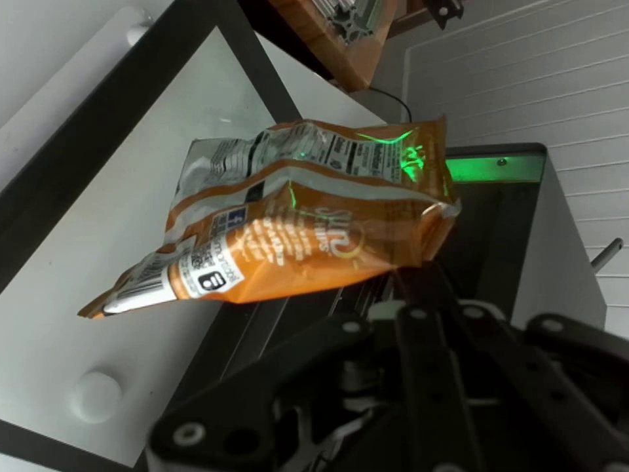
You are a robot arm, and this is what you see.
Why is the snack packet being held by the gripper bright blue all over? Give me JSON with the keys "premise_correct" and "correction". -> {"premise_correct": false, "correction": "The packet isn't bright blue all over; it is mainly orange with silvery-white areas."}
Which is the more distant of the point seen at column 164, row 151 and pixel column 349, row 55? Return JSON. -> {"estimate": "pixel column 349, row 55"}
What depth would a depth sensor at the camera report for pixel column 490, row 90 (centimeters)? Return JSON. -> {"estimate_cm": 178.6}
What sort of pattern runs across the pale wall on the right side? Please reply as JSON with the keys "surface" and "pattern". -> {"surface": "pale wall", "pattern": "parallel lines or grooves"}
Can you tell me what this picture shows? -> A black robotic gripper is holding up a shiny snack bag in front of a white surface with dark framing, with a wooden object and a pale lined wall in the background.
